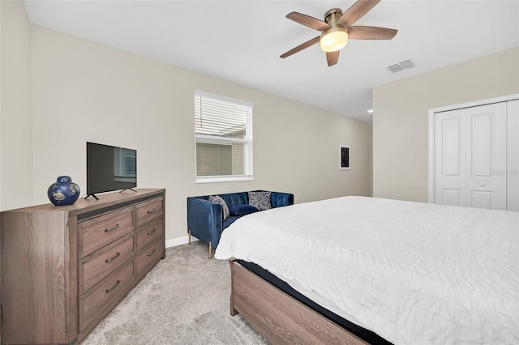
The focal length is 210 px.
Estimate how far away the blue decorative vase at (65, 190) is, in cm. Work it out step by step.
Endpoints: (47, 190), (80, 190)
True size ~ 23.3 cm
Apparent size = 80 - 47 = 33 px
Distance = focal length * true size / apparent size = 210 * 23.3 / 33 = 148.3 cm
